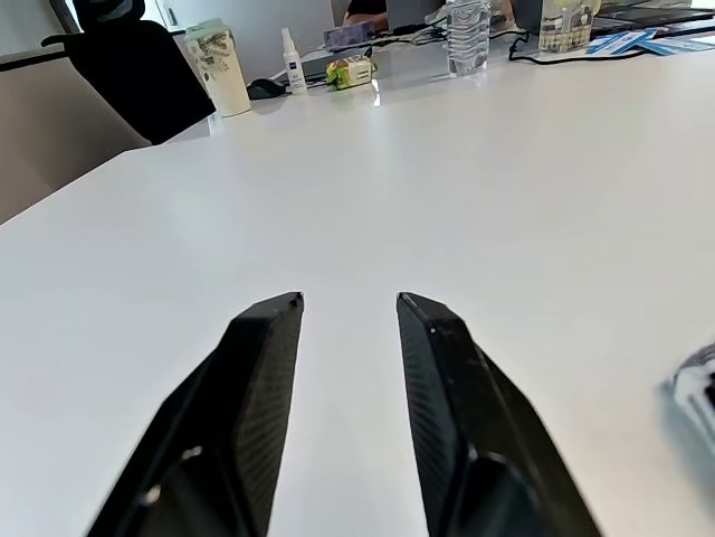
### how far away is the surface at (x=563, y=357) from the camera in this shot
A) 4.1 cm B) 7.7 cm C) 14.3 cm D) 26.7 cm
C) 14.3 cm

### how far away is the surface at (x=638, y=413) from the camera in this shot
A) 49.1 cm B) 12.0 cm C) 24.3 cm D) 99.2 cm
B) 12.0 cm

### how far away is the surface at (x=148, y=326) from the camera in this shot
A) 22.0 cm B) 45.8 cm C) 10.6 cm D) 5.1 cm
A) 22.0 cm

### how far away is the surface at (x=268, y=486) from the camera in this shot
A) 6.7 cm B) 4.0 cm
A) 6.7 cm

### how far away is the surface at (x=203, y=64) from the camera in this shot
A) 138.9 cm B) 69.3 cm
B) 69.3 cm

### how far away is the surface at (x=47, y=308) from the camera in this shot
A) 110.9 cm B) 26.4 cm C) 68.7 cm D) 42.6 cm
B) 26.4 cm

